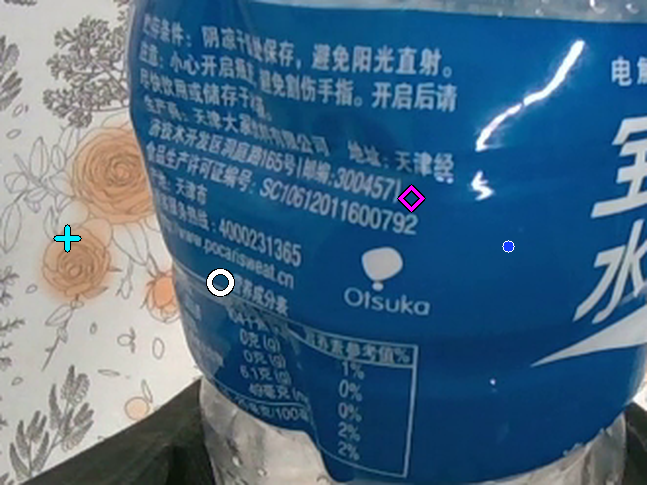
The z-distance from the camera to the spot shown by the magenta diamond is 2.5 inches.
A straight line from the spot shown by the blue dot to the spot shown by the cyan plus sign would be 11.5 inches long.
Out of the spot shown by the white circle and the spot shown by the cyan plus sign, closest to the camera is the spot shown by the white circle.
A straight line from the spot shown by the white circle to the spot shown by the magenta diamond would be 1.0 inches long.
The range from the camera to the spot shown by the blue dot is 2.6 inches.
